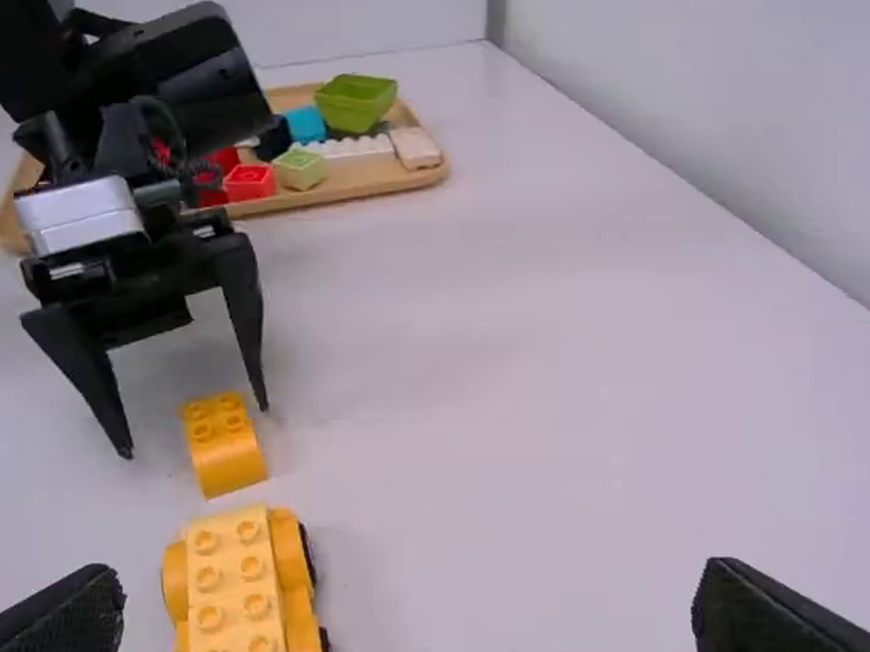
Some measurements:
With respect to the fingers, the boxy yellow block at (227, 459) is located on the left.
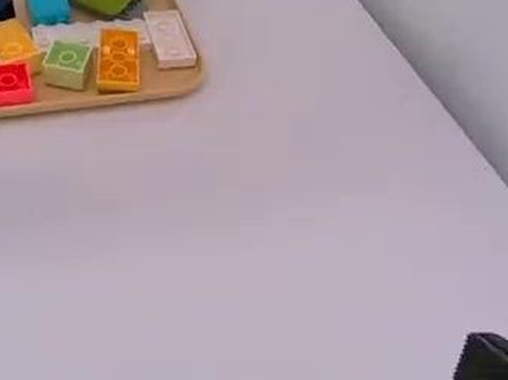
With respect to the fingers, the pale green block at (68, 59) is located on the left.
